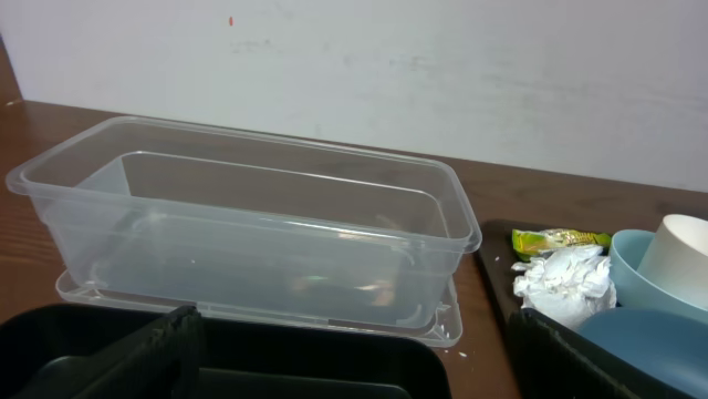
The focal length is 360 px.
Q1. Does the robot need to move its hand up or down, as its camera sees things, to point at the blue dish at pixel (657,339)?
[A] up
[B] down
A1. B

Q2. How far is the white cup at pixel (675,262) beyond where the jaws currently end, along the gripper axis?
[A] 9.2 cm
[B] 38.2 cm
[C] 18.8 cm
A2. C

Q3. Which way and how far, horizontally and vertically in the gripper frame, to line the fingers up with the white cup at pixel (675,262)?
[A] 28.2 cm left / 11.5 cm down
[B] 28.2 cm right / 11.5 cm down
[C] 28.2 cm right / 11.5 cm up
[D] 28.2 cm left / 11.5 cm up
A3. B

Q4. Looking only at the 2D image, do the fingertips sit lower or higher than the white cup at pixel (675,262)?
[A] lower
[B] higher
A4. A

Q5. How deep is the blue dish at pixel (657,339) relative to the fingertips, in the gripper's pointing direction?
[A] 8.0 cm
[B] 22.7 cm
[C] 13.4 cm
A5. C

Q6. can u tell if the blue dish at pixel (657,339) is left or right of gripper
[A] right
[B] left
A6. A

